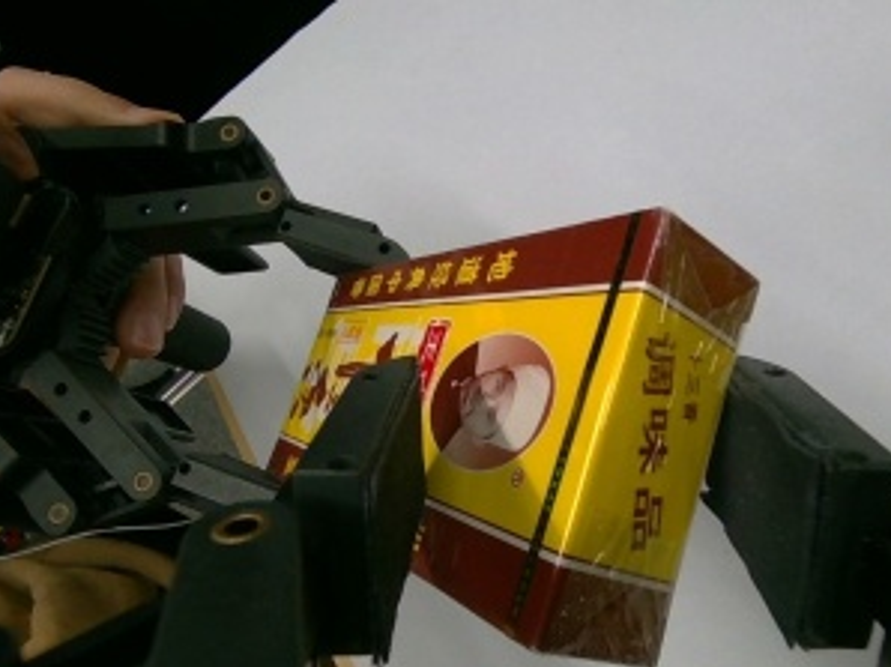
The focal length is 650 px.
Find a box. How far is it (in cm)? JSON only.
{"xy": [554, 420], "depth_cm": 9.7}
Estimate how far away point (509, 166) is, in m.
0.346
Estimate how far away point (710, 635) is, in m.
0.214
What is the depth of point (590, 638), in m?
0.091
